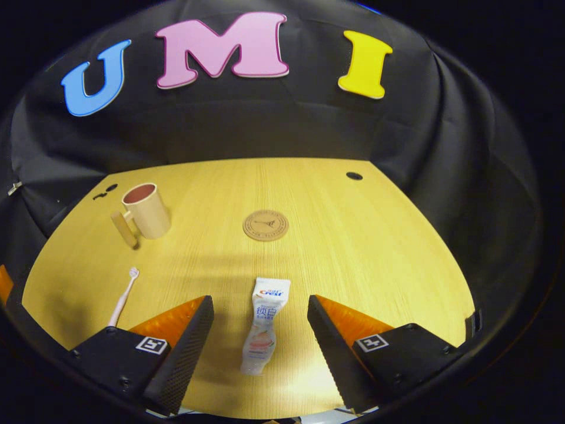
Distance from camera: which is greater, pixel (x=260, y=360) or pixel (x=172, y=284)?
pixel (x=172, y=284)

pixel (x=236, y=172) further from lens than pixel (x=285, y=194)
yep

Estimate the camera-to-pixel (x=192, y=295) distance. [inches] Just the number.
9.1

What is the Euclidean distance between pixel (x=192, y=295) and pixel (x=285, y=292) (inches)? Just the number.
5.5

